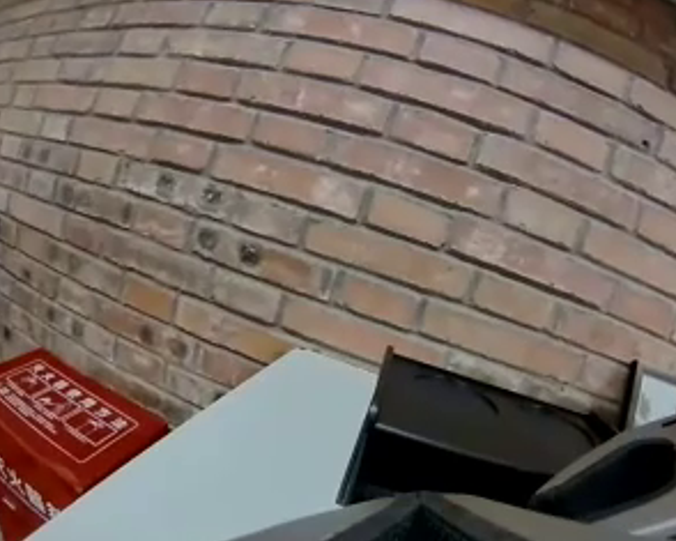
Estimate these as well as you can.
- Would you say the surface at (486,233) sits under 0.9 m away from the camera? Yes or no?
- yes
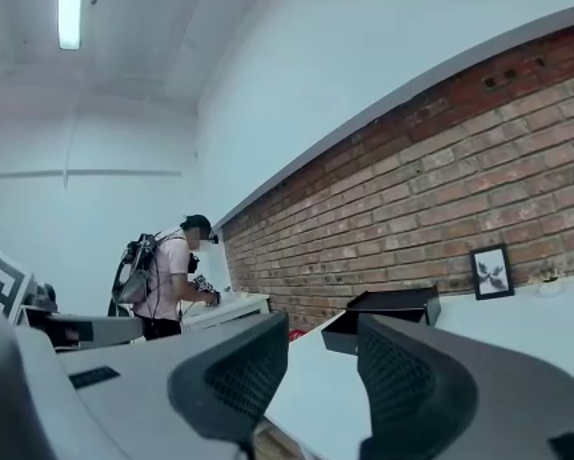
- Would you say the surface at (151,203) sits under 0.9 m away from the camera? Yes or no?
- no
